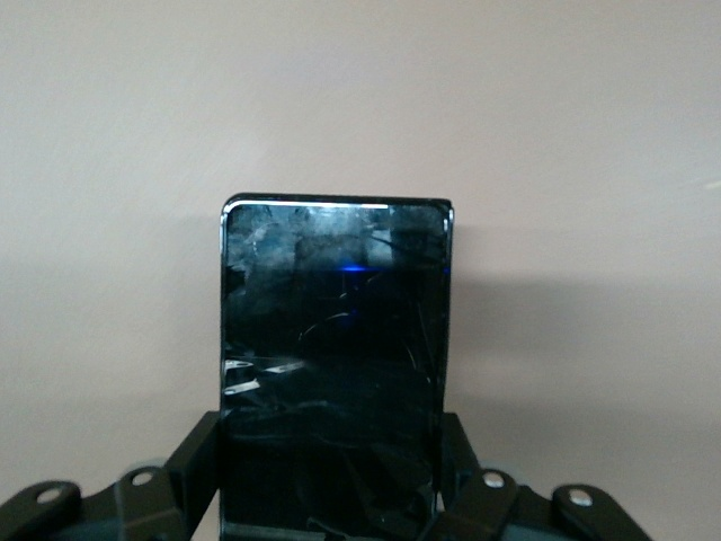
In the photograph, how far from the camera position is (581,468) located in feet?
0.61

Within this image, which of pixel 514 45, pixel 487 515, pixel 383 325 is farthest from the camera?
pixel 514 45

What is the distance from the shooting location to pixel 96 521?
0.335 ft

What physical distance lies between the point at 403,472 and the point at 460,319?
0.220 feet

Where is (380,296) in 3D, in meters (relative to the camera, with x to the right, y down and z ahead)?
(0.005, 0.008, 0.135)

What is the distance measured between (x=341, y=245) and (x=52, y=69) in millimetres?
145

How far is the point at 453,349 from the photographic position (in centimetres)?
18.2

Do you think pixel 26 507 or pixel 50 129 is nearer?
pixel 26 507

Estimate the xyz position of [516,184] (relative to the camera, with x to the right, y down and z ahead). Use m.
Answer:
(0.062, -0.036, 0.177)

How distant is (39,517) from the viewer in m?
0.10

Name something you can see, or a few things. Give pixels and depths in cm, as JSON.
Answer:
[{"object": "long slim black phone", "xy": [335, 349], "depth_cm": 13.8}]

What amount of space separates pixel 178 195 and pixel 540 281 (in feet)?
0.50

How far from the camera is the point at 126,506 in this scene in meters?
0.10

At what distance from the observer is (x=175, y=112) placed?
17.5 cm

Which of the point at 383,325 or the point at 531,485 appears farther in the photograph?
the point at 531,485

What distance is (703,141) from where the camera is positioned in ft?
0.58

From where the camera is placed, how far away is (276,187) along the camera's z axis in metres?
0.18

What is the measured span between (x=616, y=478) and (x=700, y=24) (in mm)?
190
